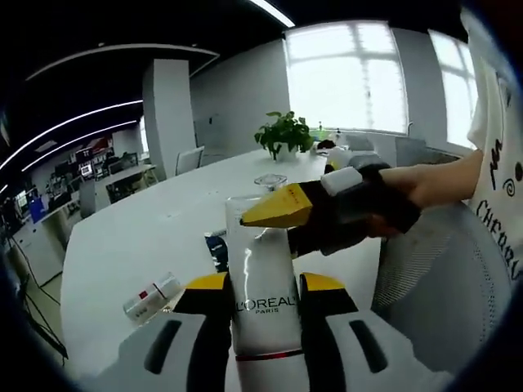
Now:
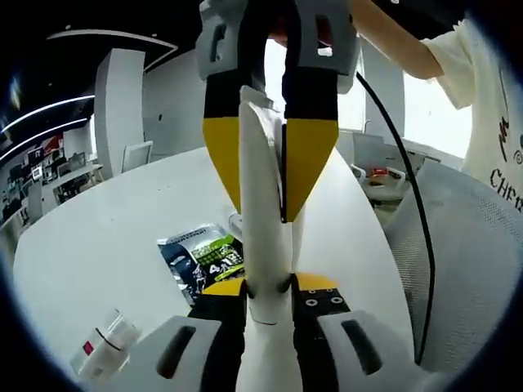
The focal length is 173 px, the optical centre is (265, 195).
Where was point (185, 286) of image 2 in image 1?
[219, 263]
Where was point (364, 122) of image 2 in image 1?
[407, 124]
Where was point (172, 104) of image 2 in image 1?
[222, 107]
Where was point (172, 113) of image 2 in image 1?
[222, 116]
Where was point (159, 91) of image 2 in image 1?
[207, 95]
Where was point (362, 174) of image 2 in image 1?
hidden
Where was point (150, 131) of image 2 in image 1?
[202, 133]
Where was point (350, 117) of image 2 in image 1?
[393, 119]
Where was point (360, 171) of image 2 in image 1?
hidden
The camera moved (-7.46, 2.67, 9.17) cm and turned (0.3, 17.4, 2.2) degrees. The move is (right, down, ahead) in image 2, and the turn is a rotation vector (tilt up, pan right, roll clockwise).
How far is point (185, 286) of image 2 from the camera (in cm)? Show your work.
In image 1: (219, 263)
Lens distortion: too large to triangulate
Depth by eye ≈ 17.4 cm
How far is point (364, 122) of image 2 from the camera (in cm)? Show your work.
In image 1: (407, 124)
Lens distortion: too large to triangulate
Depth by eye ≈ 190.4 cm
